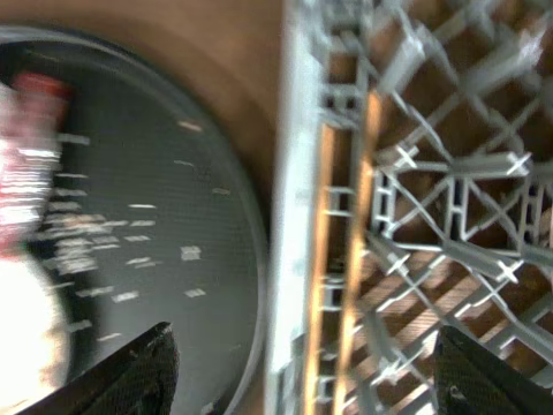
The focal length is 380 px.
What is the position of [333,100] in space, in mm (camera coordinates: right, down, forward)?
(40, -74, 258)

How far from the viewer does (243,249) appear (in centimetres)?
28.0

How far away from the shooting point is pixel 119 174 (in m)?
0.291

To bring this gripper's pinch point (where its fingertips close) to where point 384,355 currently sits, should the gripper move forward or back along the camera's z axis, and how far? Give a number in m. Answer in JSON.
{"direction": "forward", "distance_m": 0.103}

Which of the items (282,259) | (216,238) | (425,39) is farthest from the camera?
(216,238)

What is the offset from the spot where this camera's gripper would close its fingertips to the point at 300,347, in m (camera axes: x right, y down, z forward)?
(0.009, 0.049, 0.128)

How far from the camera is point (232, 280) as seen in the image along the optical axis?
0.283 meters

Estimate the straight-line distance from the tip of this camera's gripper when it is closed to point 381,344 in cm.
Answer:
13.7

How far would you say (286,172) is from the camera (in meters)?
0.178

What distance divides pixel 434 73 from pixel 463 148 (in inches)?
2.16

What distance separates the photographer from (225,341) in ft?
0.936

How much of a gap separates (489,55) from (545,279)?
16.0 centimetres

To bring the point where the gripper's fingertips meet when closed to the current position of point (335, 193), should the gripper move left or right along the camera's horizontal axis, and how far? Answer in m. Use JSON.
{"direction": "right", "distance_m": 0.036}

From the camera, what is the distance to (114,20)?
0.293 metres

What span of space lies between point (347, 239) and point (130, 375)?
0.206 metres

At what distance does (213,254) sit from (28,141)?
158 mm

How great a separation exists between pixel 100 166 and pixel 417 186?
0.770ft

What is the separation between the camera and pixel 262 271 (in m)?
0.278

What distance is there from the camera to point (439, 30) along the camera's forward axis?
0.799 feet

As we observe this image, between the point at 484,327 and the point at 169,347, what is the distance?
0.248m

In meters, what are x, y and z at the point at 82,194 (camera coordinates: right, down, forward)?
(-0.148, -0.010, 0.295)

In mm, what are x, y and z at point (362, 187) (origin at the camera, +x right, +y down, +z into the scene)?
(58, -14, 250)

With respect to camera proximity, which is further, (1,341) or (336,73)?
(1,341)

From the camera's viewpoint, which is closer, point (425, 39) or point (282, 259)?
point (282, 259)

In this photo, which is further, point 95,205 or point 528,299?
point 95,205

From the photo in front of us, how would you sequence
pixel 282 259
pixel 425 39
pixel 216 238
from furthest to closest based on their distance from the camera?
pixel 216 238 > pixel 425 39 > pixel 282 259

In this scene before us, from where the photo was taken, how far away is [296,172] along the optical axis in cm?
17.9
